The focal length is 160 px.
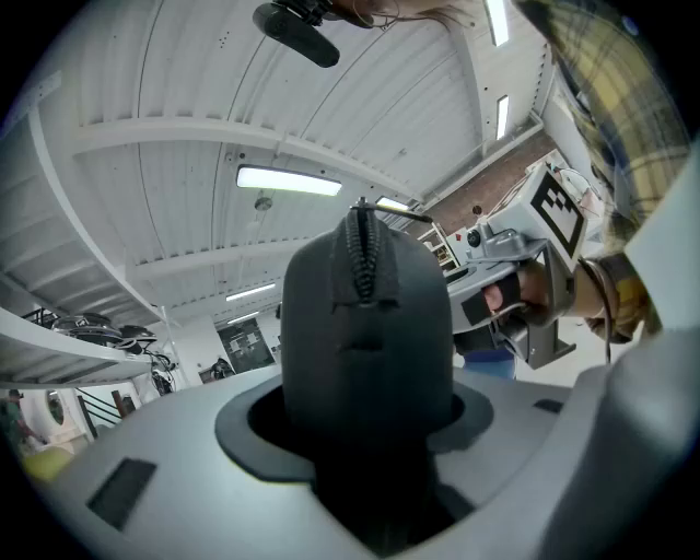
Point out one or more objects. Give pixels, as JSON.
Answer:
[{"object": "ribbed zipper", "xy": [360, 257]}]

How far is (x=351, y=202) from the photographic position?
9.802 ft
